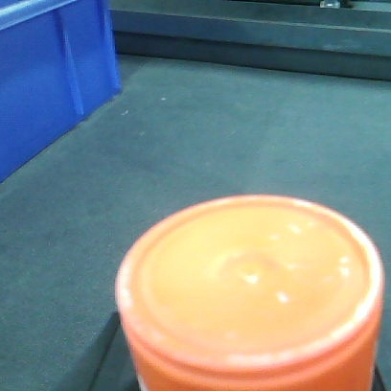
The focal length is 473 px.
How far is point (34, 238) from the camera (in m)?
0.468
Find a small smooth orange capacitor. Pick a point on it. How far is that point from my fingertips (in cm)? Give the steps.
Where the fingertips would meet: at (251, 332), depth ≈ 12.0 cm
Small smooth orange capacitor: at (250, 317), depth ≈ 7.4 cm
Ahead = object depth − fingertip depth = 7.4 − 12.0 = -4.6 cm
Right of the fingertips ≈ 0.0 cm
Down from the fingertips ≈ -1.4 cm
Straight-line distance = √(ahead² + right² + down²) = √((-4.6)² + 0.0² + (-1.4)²) = 4.8 cm
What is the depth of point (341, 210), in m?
0.508
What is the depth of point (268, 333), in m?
0.072
